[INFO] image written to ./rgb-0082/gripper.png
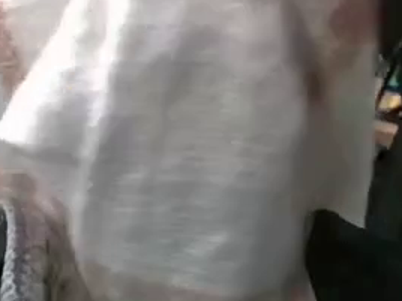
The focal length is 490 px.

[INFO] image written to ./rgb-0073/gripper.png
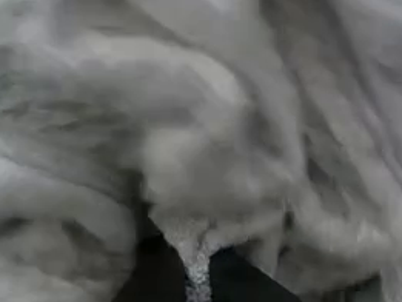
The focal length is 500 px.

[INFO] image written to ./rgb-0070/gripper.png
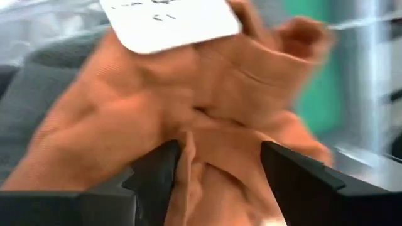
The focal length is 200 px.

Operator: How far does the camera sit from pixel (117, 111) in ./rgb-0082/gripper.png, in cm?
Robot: 8.7 centimetres
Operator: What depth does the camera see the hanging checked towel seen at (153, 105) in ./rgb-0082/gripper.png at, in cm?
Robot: 8.9 centimetres
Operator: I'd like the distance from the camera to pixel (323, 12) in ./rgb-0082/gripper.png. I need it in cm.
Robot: 9.3 centimetres
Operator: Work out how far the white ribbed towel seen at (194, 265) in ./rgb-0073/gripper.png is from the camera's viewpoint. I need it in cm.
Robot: 9.0 centimetres
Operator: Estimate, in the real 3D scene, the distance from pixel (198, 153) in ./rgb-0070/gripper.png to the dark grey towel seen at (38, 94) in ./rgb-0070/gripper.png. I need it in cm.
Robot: 10.2 centimetres
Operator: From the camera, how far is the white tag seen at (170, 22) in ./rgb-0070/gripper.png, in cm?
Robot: 8.6 centimetres
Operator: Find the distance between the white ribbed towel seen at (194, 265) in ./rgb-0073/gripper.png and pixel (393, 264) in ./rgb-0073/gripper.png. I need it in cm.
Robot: 4.8 centimetres
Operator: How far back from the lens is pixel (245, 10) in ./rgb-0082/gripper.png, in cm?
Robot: 8.7 centimetres
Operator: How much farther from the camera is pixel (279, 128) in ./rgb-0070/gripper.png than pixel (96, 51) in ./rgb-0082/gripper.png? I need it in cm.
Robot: 2.2 centimetres
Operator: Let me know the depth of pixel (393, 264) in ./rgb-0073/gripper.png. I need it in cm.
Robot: 11.2 centimetres
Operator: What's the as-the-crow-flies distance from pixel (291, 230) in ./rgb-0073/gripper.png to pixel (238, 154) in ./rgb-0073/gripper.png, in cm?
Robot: 2.0 centimetres
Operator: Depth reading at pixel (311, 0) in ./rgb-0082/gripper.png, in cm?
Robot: 9.1 centimetres
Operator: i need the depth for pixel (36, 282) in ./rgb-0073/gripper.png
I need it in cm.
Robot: 10.0 centimetres
